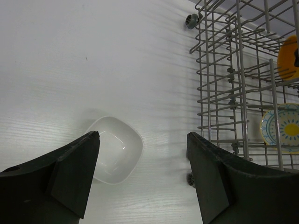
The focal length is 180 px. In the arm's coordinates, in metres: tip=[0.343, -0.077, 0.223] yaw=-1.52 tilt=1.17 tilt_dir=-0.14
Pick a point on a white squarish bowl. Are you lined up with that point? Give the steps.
White squarish bowl: at (114, 149)
Going straight down, the gripper lands at: (101, 148)
Error right in the image: about 0.024 m
Error up in the image: about -0.003 m
Image right, in the arm's axes = (cos(yaw), sin(yaw)) = (cos(-1.52), sin(-1.52)) = (0.051, -0.999)
Image up, in the arm's axes = (-sin(yaw), cos(yaw)) = (0.999, 0.051)
Move = error right * image right + error up * image up = 0.024 * (0.051, -0.999) + (-0.003) * (0.999, 0.051) = (-0.002, -0.024) m
Target = tip + move = (0.343, -0.077) + (-0.002, -0.024) = (0.341, -0.101) m
Distance to move = sqrt((-0.002)^2 + (-0.024)^2) = 0.024 m
Lined up (within 0.02 m)? 0.024 >= 0.02, so no
